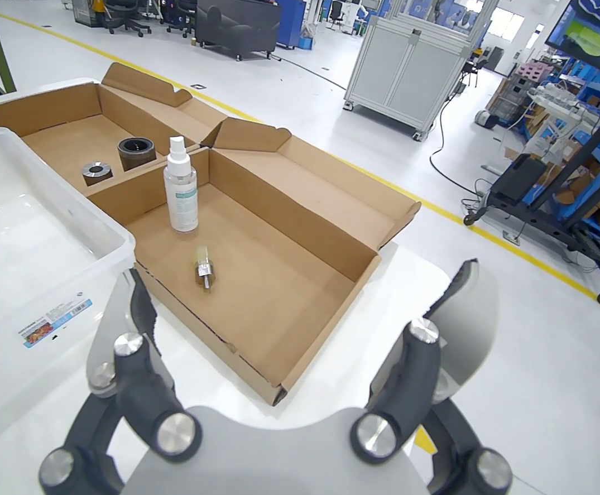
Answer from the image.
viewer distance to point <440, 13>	7.6 feet.
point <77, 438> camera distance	0.2 feet.
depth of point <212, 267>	1.1 feet.
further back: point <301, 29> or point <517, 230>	Point <301, 29>.
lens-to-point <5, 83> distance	2.2 feet.
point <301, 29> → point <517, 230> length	14.2 feet.
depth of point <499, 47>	15.3 feet.
